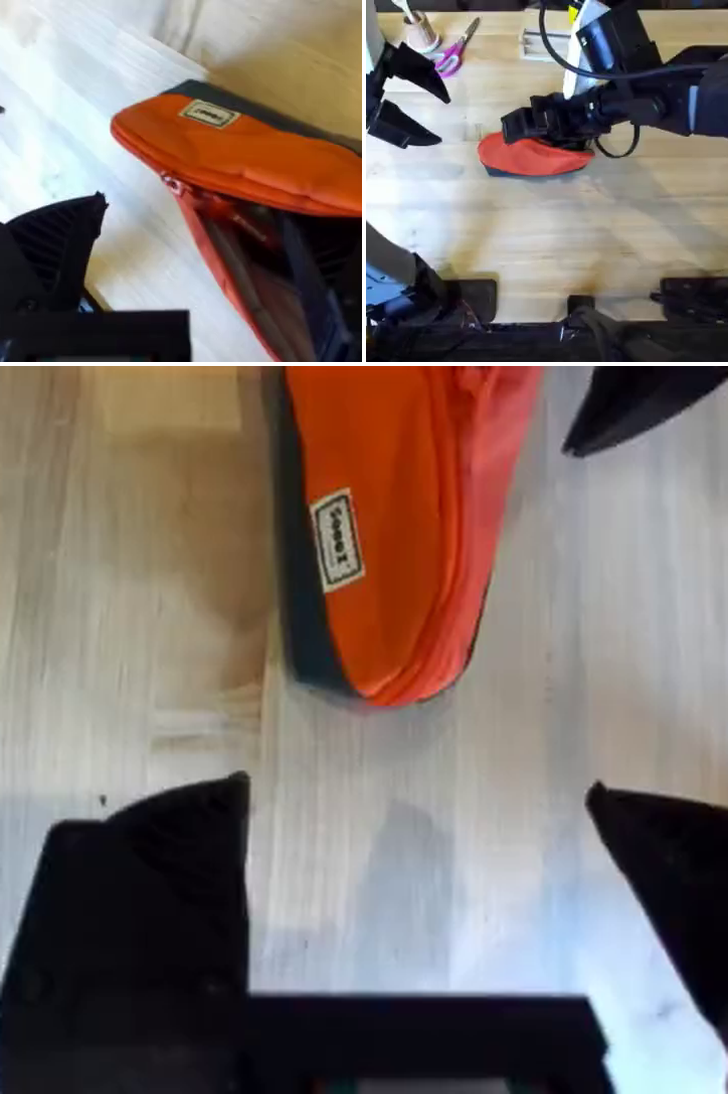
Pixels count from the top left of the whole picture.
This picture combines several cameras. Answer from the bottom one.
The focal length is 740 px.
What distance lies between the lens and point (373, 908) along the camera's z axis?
1.063 ft

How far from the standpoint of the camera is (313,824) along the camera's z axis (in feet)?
1.050

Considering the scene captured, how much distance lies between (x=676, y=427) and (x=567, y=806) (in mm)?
220

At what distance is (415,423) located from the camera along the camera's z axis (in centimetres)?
27.3

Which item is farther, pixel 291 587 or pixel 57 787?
pixel 291 587

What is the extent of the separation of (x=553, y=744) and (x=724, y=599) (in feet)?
0.442

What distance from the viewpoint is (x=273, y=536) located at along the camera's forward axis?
13.12 inches

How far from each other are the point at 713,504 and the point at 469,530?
225 millimetres

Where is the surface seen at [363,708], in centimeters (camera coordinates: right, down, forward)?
(-0.1, -1.0, 33.7)

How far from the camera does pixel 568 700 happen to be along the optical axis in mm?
377

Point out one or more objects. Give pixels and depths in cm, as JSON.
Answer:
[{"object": "bag", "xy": [393, 530], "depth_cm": 28.2}]

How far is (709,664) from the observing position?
41.1 centimetres

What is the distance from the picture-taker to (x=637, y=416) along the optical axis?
236 mm

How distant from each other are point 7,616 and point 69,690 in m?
0.040

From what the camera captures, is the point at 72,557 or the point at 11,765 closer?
the point at 11,765

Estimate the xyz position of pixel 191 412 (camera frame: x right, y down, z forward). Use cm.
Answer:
(-7.8, -14.4, 32.8)

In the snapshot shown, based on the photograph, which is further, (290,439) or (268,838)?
(290,439)

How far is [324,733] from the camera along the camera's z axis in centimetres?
32.8
